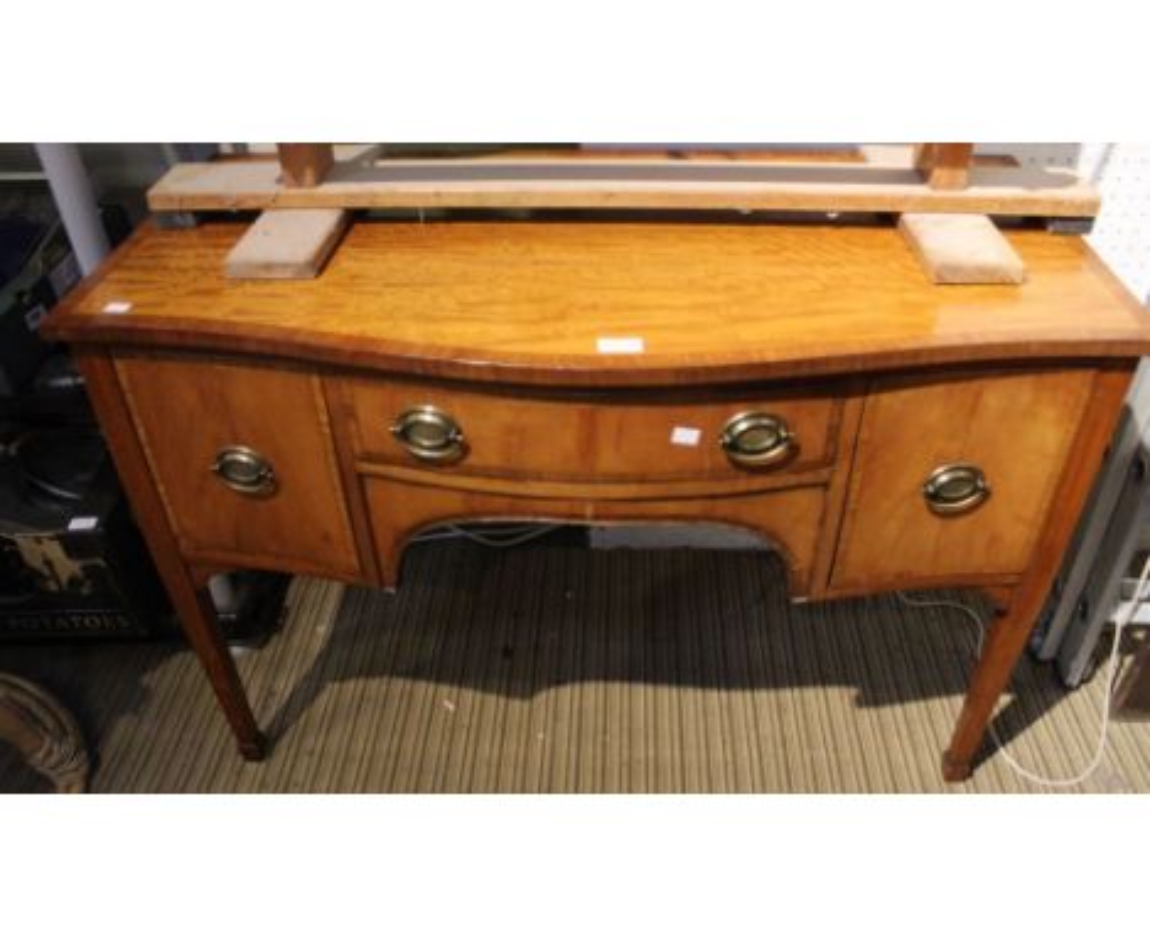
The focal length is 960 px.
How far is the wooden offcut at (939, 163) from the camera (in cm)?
119.2
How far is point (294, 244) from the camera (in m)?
1.137
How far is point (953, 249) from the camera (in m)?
1.110
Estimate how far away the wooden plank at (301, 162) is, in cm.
122.2
